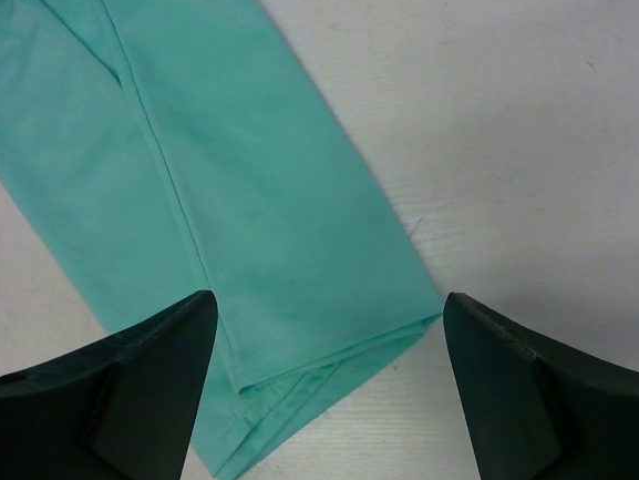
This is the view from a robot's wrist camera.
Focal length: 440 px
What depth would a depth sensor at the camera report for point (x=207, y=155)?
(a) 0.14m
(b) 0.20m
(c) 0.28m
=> c
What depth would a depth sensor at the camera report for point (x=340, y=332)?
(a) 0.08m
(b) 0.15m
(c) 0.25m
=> c
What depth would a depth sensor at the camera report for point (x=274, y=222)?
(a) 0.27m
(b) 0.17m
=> a
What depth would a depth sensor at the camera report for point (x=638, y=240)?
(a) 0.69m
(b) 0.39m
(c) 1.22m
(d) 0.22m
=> d
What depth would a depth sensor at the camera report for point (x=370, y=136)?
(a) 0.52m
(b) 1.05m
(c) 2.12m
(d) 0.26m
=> d
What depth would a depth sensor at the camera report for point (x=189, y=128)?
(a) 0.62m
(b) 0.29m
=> b
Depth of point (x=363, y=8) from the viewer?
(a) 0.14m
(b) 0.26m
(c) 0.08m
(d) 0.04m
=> b
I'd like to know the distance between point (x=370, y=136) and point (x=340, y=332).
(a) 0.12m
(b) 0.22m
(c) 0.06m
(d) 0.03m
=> a
